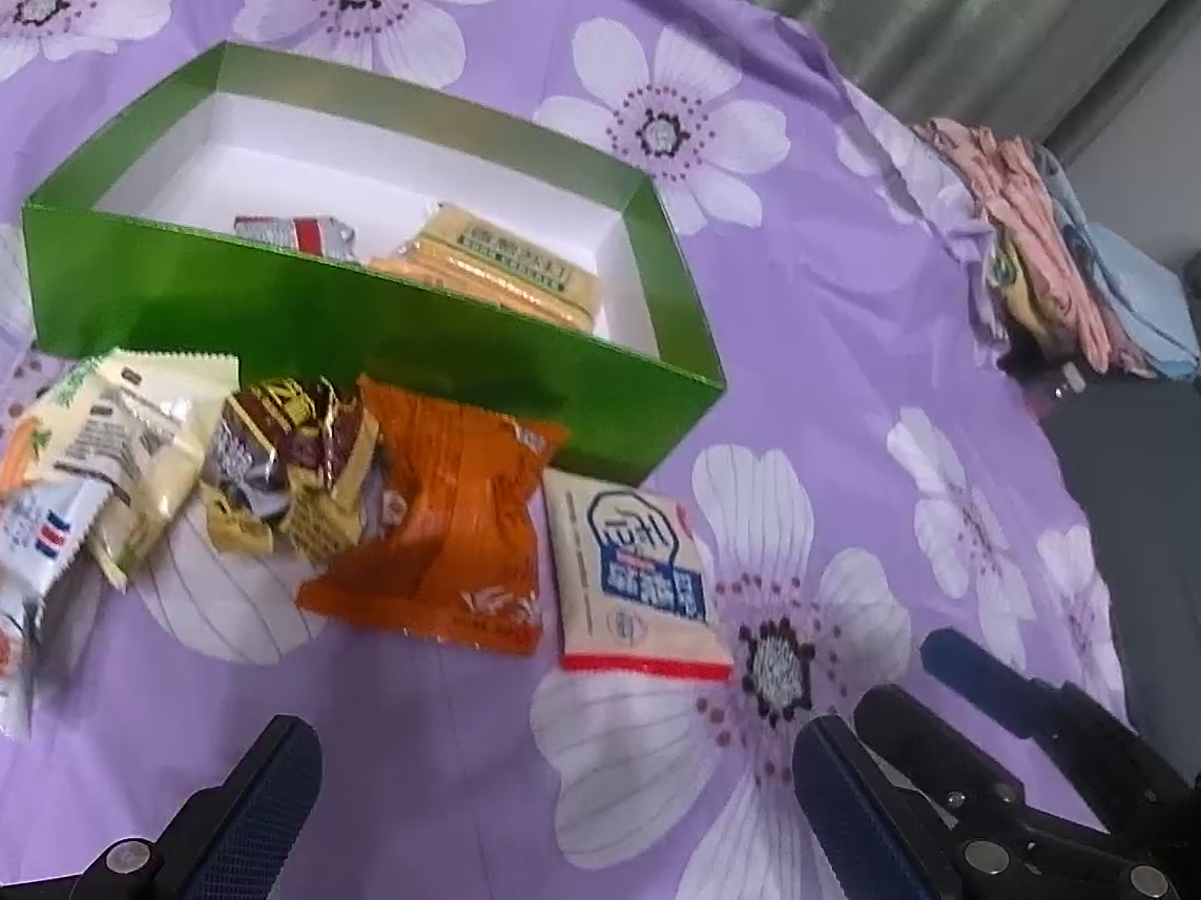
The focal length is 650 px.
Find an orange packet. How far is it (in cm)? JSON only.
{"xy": [451, 570], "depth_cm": 18.8}
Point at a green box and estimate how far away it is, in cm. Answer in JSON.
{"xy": [136, 258], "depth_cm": 16.2}
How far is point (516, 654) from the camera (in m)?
0.217
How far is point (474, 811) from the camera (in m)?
0.180
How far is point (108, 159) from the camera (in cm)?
18.1
